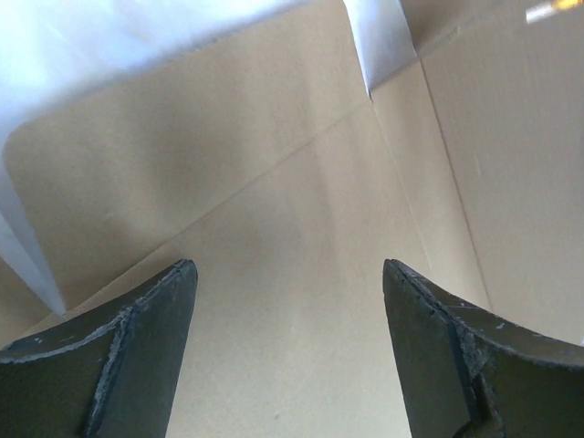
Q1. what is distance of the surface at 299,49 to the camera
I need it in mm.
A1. 186 millimeters.

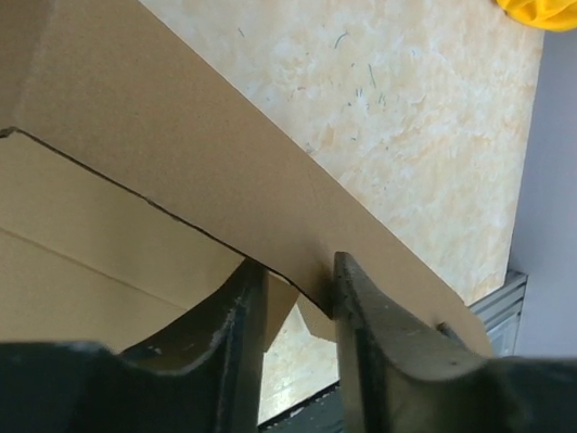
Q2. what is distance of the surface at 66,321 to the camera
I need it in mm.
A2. 313 millimeters.

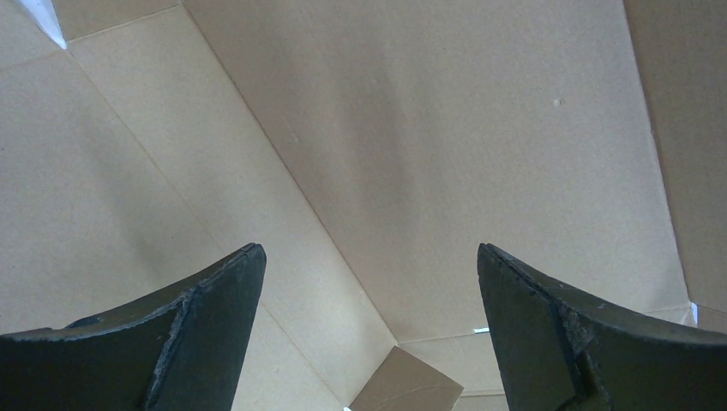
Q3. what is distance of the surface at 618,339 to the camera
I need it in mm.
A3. 63 millimeters.

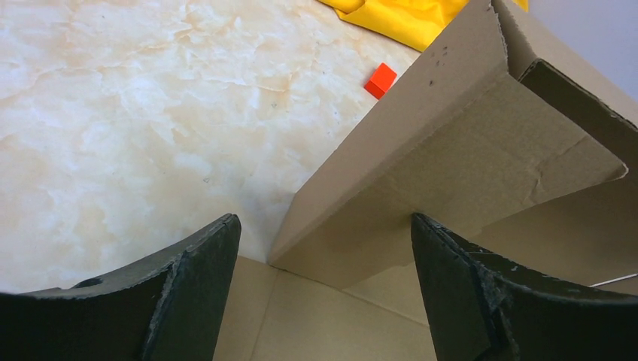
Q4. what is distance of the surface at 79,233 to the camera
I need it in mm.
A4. 176 millimeters.

